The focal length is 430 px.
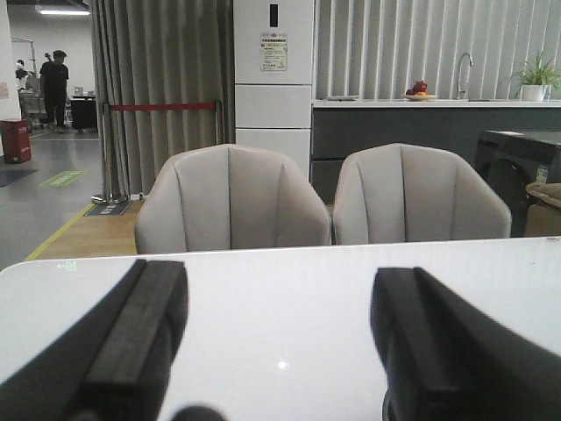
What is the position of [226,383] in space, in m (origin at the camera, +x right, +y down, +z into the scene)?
(-0.062, 0.220, 0.495)

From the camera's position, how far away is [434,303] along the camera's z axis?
0.093 meters

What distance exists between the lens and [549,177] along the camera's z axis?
5.974ft

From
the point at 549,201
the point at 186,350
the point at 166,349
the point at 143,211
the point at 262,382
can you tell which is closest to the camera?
the point at 166,349

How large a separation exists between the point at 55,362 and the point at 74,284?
28.40 inches

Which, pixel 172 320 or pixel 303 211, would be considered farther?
pixel 303 211

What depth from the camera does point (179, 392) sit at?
48.1 cm

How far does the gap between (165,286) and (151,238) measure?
0.943 m

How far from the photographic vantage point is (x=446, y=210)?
120.1 cm

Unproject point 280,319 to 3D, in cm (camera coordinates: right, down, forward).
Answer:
(0.0, 18.8, 63.0)

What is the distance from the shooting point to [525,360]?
7.1 centimetres

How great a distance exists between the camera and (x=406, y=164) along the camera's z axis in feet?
4.076

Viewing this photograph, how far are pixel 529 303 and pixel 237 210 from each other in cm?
70.6

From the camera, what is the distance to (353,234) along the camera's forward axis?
1124 millimetres

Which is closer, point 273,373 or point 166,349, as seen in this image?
point 166,349

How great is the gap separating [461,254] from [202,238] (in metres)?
0.619

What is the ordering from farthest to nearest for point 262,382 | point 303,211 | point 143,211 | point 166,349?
point 303,211 → point 143,211 → point 262,382 → point 166,349

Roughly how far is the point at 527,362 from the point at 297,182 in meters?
1.061

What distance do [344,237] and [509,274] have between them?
1.322 feet

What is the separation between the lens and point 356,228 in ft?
3.729

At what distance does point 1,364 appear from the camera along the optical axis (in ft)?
1.715

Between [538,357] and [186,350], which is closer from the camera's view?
[538,357]

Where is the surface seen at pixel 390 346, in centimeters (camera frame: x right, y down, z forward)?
(2.4, 3.4, 9.4)
